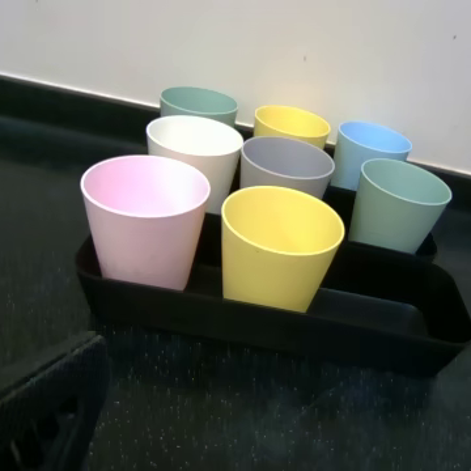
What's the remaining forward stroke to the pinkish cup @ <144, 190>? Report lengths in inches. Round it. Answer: 7
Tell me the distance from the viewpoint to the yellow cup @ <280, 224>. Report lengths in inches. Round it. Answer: 12
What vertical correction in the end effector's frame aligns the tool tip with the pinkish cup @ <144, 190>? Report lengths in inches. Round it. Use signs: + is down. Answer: 1
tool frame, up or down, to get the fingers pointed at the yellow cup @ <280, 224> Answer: down
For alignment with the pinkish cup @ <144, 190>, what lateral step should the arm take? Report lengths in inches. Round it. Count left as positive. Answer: 4
